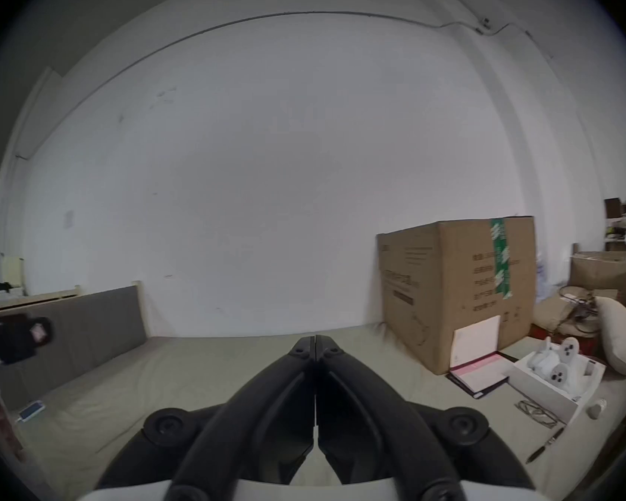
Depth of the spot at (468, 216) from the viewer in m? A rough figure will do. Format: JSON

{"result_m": 1.13}

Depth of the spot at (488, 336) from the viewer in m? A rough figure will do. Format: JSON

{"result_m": 0.53}

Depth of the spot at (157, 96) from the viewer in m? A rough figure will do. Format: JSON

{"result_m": 1.13}

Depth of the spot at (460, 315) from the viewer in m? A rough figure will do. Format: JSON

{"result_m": 0.53}

